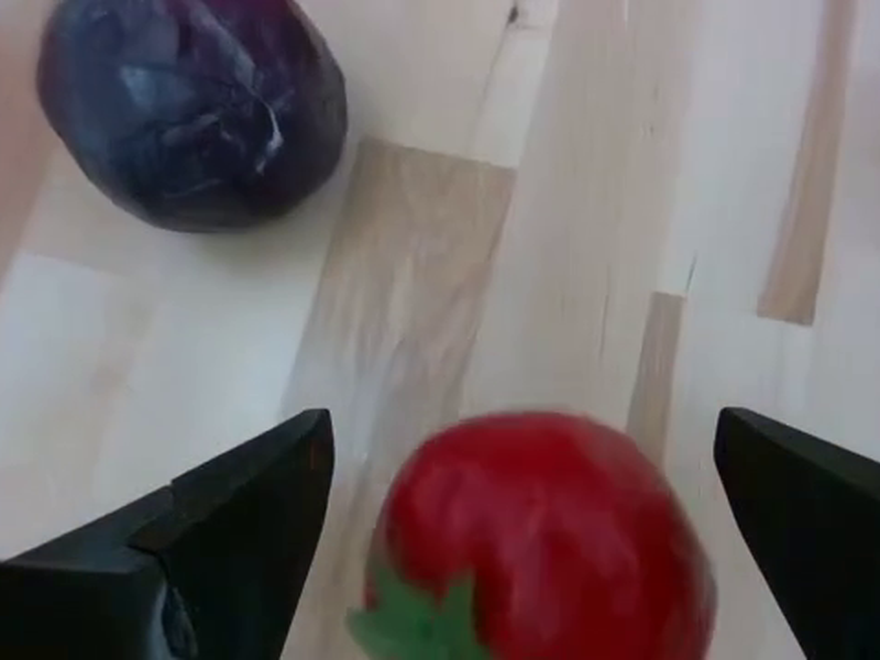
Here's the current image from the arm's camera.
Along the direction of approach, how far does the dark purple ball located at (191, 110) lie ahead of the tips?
34 mm more.
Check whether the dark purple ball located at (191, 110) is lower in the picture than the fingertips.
No.
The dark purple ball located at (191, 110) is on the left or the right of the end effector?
I'd say left.
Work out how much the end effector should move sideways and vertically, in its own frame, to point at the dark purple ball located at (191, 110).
Move 68 mm to the left and 58 mm up.
